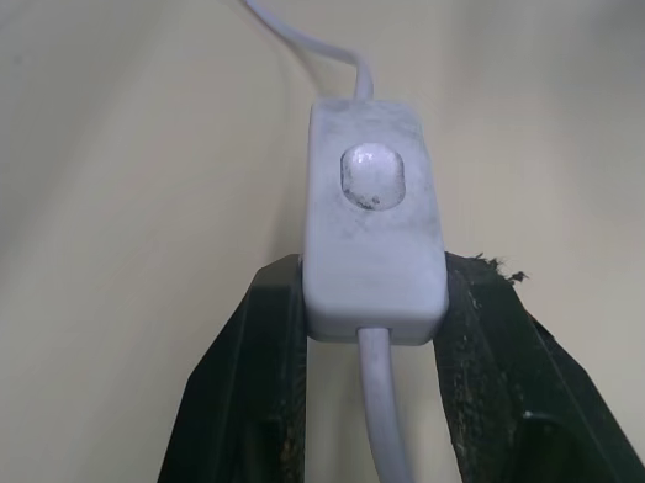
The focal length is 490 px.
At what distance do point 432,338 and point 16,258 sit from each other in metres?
0.140

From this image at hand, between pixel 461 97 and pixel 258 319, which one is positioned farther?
pixel 461 97

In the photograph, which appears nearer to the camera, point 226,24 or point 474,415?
point 474,415

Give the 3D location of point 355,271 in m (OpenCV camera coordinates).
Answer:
(0.005, 0.005, 0.079)

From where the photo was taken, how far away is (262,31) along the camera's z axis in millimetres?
220

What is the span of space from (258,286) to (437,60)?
0.552ft

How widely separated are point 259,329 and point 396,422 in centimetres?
2.9

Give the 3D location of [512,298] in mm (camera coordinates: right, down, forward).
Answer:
(28, 9, 72)

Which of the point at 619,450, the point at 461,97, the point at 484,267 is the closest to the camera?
the point at 619,450

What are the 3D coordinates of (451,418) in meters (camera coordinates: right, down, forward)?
(0.021, 0.029, 0.079)

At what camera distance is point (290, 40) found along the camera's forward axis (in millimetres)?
217

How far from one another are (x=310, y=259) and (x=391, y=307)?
0.015 m

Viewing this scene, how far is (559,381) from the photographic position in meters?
0.062

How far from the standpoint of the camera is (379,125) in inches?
3.83

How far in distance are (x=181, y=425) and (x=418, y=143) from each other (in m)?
0.065

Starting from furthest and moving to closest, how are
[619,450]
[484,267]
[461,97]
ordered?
[461,97]
[484,267]
[619,450]

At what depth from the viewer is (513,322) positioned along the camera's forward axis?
0.224 ft

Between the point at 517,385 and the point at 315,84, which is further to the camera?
the point at 315,84

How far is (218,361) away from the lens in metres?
0.067

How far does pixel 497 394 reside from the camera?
6.3 cm

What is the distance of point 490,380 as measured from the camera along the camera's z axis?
65 mm

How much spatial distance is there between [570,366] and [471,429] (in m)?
0.017

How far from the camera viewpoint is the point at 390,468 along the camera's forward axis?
0.258ft
